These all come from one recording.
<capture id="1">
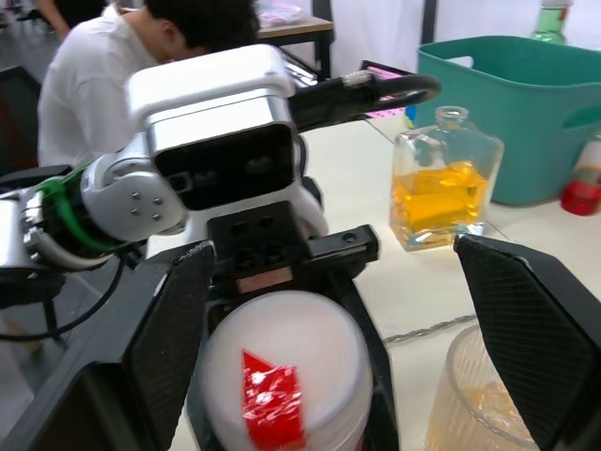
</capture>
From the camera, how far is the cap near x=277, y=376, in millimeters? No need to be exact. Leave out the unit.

81

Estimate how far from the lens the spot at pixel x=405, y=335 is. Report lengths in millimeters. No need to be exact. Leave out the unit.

316

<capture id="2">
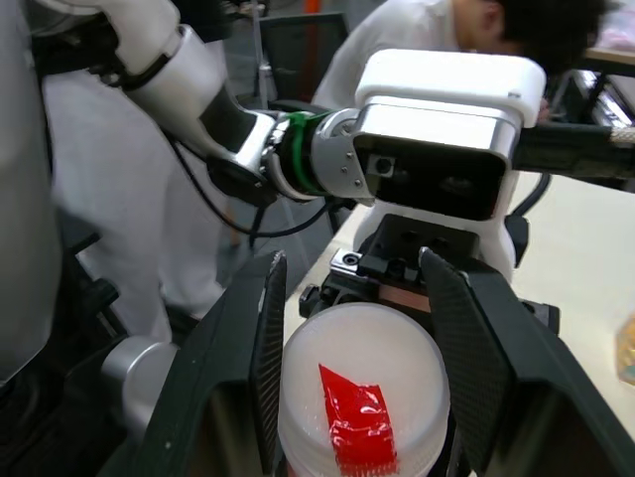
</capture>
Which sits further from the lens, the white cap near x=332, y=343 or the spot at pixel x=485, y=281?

white cap near x=332, y=343

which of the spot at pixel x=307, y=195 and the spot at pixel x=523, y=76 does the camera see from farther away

spot at pixel x=307, y=195

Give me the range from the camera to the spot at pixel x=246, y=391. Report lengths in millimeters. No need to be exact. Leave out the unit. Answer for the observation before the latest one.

79

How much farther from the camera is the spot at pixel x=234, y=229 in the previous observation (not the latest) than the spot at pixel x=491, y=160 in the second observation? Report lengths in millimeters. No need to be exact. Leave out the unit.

35

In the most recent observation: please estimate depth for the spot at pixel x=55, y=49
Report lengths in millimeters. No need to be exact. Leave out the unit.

236

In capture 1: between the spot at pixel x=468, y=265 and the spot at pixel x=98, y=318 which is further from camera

spot at pixel x=468, y=265

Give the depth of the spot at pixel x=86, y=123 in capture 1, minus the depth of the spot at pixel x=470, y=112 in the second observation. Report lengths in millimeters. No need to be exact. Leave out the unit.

742

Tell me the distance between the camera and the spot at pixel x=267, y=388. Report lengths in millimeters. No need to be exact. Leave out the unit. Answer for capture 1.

79

